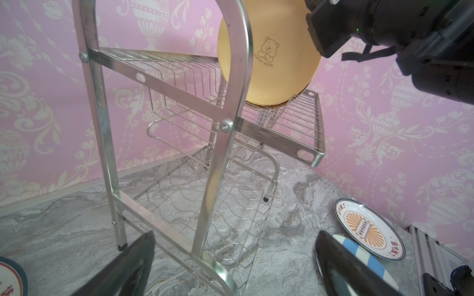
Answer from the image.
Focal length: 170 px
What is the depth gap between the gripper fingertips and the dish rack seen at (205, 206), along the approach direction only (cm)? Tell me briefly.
Roughly 6.2 cm.
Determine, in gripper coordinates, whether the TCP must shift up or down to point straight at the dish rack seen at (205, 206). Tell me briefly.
Move down.
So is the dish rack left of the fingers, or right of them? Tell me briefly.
The dish rack? left.
